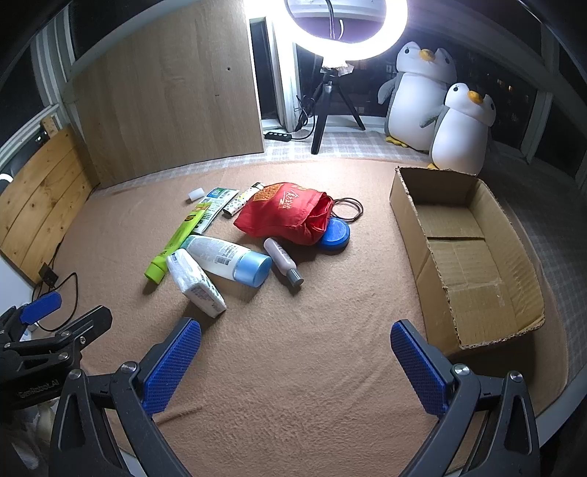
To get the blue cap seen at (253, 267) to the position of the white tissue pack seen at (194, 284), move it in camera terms 4.7 cm to the left, 1.3 cm down and 5.8 cm back.
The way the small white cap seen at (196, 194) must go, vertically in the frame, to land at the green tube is down.
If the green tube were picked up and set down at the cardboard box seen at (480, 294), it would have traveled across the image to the right.
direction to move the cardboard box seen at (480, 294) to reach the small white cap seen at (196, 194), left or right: left
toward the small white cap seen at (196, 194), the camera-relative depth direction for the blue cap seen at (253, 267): farther
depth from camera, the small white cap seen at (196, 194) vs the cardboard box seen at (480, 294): farther
